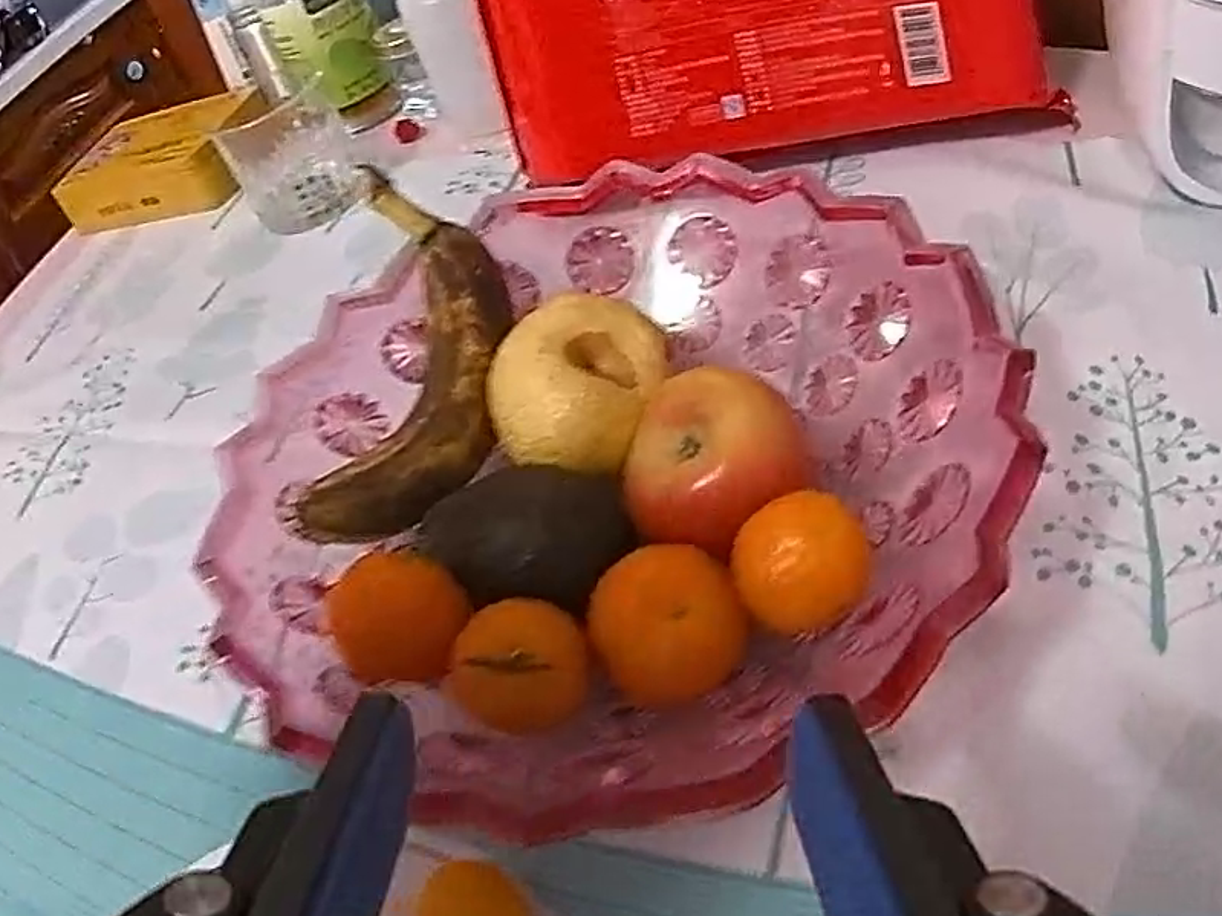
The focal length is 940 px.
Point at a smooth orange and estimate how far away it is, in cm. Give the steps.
Location: (523, 650)
Opposite edges: (460, 635), (583, 696)
Size in the image = √((583 − 460)² + (696 − 635)²) = 137 px
Physical size ≈ 3.9 cm
Distance from the camera = focal length × physical size / size in the image = 940 × 3.9 / 137 = 26.8 cm
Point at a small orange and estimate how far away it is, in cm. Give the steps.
Location: (669, 630)
Opposite edges: (628, 554), (707, 692)
Size in the image = √((707 − 628)² + (692 − 554)²) = 159 px
Physical size ≈ 4.6 cm
Distance from the camera = focal length × physical size / size in the image = 940 × 4.6 / 159 = 27.2 cm
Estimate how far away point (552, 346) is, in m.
0.324
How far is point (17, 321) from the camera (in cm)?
62.9
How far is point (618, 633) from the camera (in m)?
0.263
